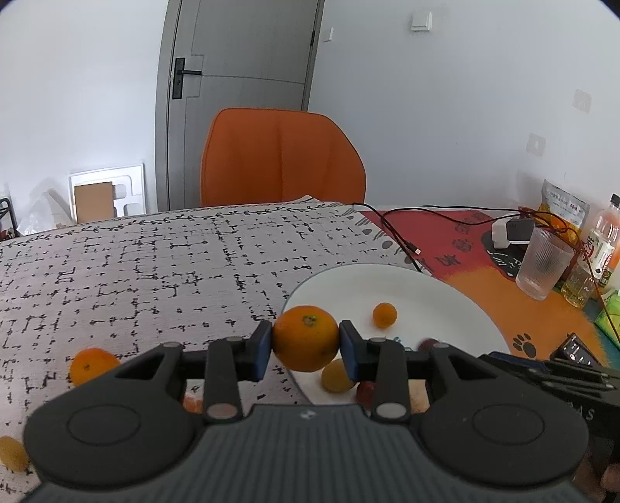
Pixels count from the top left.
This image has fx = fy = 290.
Q1. To move the white plate located at (426, 294) onto the spot where the small orange fruit located at (384, 315) is, which way and how far in camera left/right, up/down and forward/back?
[A] 5.4 cm left; 1.4 cm down; 3.0 cm back [B] 5.4 cm right; 1.4 cm down; 3.0 cm back
A1. A

Q2. If the fingers spread to 5 cm, is the small orange fruit located at (384, 315) too wide for them?
[A] Yes [B] No
A2. B

